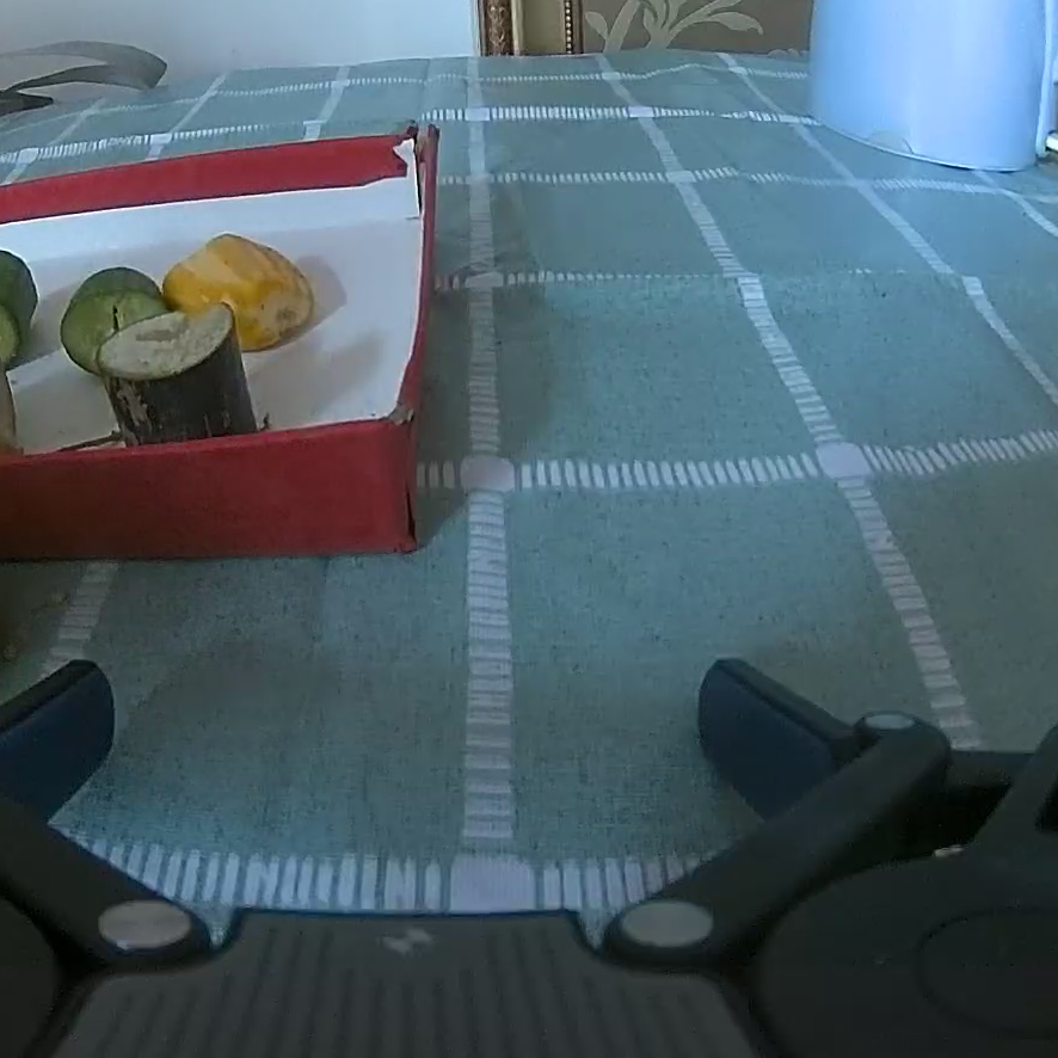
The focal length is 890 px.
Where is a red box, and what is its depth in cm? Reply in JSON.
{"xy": [328, 485], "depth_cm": 17.8}
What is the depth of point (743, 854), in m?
0.064
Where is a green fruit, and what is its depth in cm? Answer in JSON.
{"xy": [117, 296], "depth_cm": 24.6}
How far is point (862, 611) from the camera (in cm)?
16.5
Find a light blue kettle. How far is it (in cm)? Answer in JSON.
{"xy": [940, 48], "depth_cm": 36.2}
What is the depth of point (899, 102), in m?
0.388
